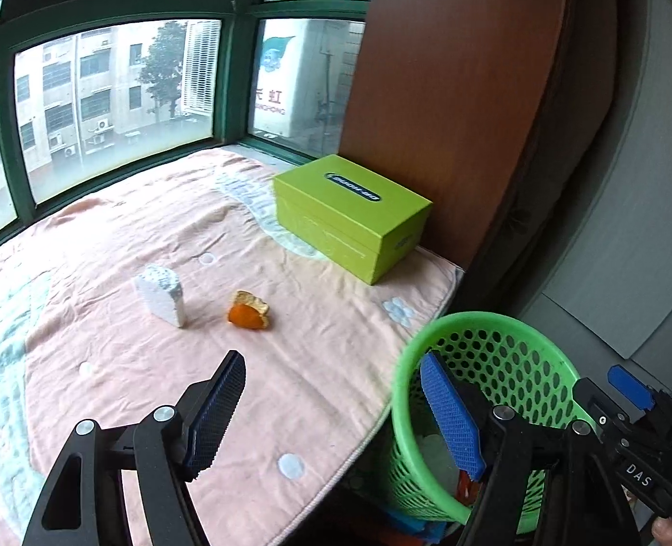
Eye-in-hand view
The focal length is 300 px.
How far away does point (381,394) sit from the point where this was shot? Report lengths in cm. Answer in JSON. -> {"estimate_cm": 28.9}
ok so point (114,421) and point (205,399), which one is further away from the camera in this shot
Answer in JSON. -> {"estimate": "point (114,421)"}
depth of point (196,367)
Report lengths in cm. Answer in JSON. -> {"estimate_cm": 27.6}
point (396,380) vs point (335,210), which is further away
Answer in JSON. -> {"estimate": "point (335,210)"}
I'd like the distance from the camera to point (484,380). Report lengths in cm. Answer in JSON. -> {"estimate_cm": 39.0}
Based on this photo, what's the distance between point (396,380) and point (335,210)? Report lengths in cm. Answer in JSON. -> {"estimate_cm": 23.0}
